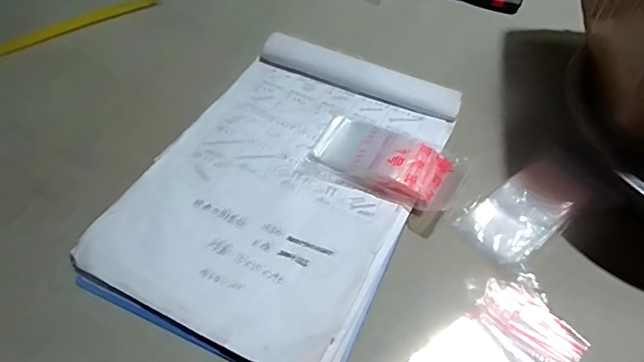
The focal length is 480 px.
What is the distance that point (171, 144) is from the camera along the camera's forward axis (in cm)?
44.1

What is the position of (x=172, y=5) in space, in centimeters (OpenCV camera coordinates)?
(-17.4, -20.4, 56.1)

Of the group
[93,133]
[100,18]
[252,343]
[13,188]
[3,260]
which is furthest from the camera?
[100,18]

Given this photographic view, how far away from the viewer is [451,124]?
45.5cm

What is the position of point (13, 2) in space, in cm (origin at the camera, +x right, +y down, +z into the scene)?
(-37.7, -21.9, 59.7)

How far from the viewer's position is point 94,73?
1.702 feet

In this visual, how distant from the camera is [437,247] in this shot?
1.264 ft

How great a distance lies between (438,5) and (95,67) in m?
0.40

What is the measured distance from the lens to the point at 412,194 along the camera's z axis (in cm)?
39.1

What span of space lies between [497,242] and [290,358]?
186 millimetres

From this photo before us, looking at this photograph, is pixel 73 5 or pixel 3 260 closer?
pixel 3 260

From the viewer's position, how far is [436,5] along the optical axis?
0.58 meters

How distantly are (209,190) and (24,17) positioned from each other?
1.314 ft

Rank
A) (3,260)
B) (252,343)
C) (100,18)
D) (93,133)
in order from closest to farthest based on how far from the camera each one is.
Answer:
(252,343) < (3,260) < (93,133) < (100,18)

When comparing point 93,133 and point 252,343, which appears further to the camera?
point 93,133

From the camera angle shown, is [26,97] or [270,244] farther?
[26,97]

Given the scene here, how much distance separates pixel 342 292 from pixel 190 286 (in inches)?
4.43

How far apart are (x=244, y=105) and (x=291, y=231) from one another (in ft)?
0.49

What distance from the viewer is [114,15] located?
0.56 m

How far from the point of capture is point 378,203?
1.312 ft

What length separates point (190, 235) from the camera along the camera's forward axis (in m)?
0.38

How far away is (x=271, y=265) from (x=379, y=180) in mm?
113

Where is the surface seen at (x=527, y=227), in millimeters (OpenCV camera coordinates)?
(166, 38, 378)
